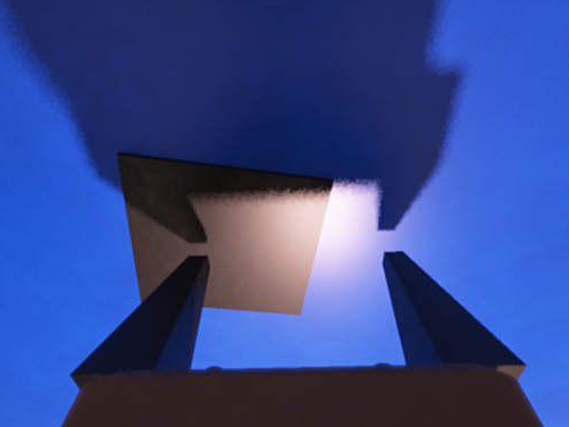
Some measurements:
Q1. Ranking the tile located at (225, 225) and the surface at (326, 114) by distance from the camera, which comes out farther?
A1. tile located at (225, 225)

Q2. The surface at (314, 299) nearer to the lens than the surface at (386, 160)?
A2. No.

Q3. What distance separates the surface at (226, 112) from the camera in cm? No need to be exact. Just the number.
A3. 11

